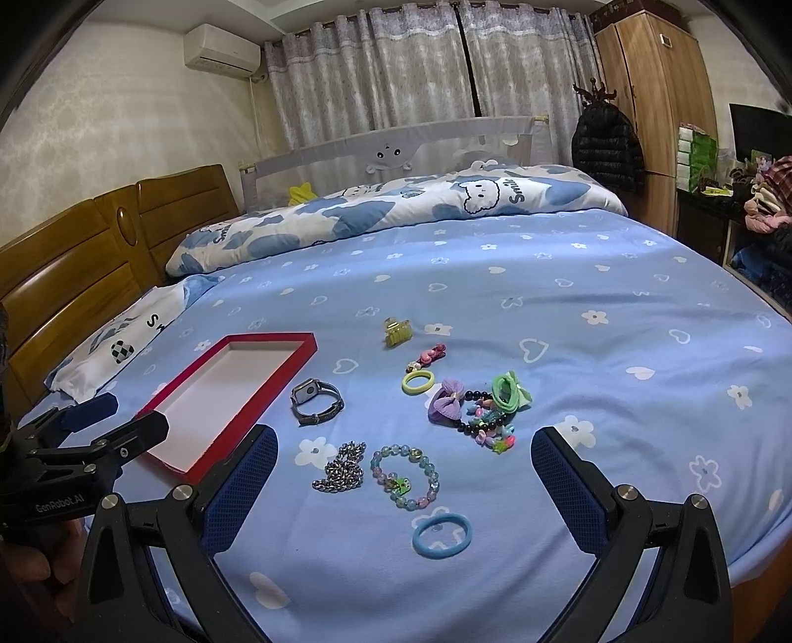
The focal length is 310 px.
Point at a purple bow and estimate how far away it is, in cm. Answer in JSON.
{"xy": [444, 407], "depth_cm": 28.2}
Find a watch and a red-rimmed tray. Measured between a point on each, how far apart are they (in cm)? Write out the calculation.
Watch: pixel (312, 387), depth ≈ 34.8 cm
Red-rimmed tray: pixel (216, 400), depth ≈ 37.2 cm
Gap in the image plane ≈ 16.2 cm
Depth gap = 37.2 - 34.8 = 2.4 cm
Distance = √(gap in the image plane² + depth gap²) = √(16.2² + 2.4²) = 16.4 cm
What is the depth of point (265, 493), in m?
0.23
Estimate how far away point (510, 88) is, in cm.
159.9
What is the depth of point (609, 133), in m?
1.37
